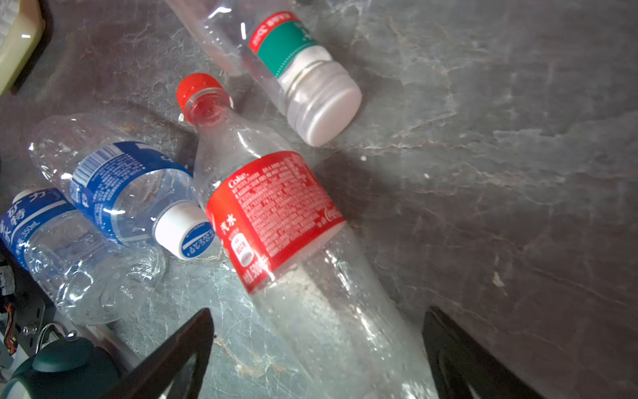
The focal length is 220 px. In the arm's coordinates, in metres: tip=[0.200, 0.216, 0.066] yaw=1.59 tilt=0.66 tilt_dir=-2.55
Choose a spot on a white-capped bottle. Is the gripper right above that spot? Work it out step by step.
White-capped bottle: pixel (125, 185)
Going straight down, the gripper lands at: (345, 283)
Offset right in the image: about -0.120 m
Offset up in the image: about 0.058 m
Image right, in the arm's axes = (cos(yaw), sin(yaw)) = (cos(1.59), sin(1.59)) = (-0.019, 1.000)
Image up, in the arm's axes = (-sin(yaw), cos(yaw)) = (-1.000, -0.019)
Move = offset right * image right + offset up * image up = -0.120 * (-0.019, 1.000) + 0.058 * (-1.000, -0.019) = (-0.056, -0.121) m
Target = tip + move = (0.200, 0.216) + (-0.056, -0.121) = (0.144, 0.095) m
Distance to move = sqrt((-0.056)^2 + (-0.121)^2) = 0.133 m
Lined up (within 0.02 m)? 0.133 >= 0.02, so no
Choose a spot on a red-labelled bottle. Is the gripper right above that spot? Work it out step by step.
Red-labelled bottle: pixel (256, 216)
Going straight down, the gripper lands at: (345, 283)
Offset right in the image: about -0.023 m
Offset up in the image: about 0.041 m
Image right, in the arm's axes = (cos(yaw), sin(yaw)) = (cos(1.59), sin(1.59)) = (-0.019, 1.000)
Image up, in the arm's axes = (-sin(yaw), cos(yaw)) = (-1.000, -0.019)
Move = offset right * image right + offset up * image up = -0.023 * (-0.019, 1.000) + 0.041 * (-1.000, -0.019) = (-0.041, -0.024) m
Target = tip + move = (0.200, 0.216) + (-0.041, -0.024) = (0.159, 0.192) m
Distance to move = sqrt((-0.041)^2 + (-0.024)^2) = 0.048 m
Lined up (within 0.02 m)? 0.048 >= 0.02, so no
